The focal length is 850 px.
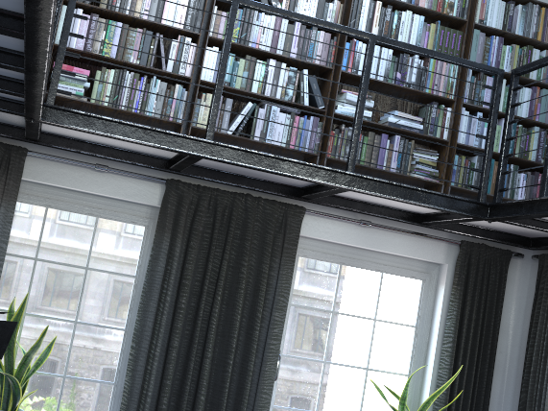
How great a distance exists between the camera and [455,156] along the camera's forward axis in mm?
5751

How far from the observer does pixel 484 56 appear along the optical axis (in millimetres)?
5874

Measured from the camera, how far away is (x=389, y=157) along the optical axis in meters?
5.63

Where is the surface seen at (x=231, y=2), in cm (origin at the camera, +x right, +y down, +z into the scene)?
(-23, -113, 469)

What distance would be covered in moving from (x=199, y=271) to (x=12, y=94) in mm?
1947

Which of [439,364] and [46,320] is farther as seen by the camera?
[439,364]

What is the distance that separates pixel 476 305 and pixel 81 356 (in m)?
2.69

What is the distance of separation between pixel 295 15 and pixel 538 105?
2151 millimetres

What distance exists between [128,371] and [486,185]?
2457mm

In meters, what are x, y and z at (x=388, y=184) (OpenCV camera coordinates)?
(0.66, -0.12, 4.89)

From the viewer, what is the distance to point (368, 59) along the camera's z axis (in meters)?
4.89

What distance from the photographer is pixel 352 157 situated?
15.8ft

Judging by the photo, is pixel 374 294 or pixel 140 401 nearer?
pixel 140 401

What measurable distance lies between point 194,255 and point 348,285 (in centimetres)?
119

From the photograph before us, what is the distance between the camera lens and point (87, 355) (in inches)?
213

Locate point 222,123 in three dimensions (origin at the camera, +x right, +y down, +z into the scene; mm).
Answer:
(-324, -514, 5313)

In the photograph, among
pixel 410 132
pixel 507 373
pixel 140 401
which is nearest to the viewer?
pixel 140 401

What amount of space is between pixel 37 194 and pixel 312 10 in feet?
6.97

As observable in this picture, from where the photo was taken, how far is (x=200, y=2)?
5.33 meters

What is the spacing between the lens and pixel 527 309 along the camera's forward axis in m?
6.11

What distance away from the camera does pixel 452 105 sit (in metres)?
5.79

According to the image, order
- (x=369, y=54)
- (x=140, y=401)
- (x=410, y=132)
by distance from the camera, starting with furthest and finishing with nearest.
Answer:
(x=410, y=132)
(x=140, y=401)
(x=369, y=54)
